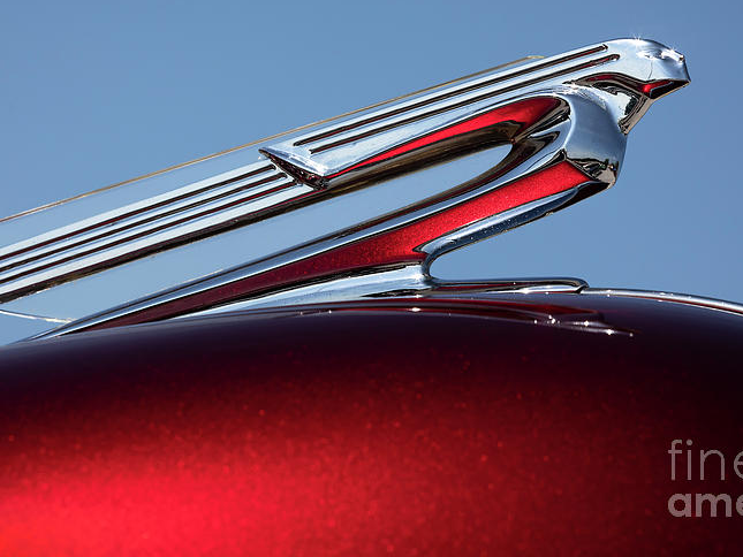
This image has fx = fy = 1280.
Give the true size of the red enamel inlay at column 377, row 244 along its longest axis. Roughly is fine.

200mm.

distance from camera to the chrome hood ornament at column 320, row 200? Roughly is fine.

519mm.

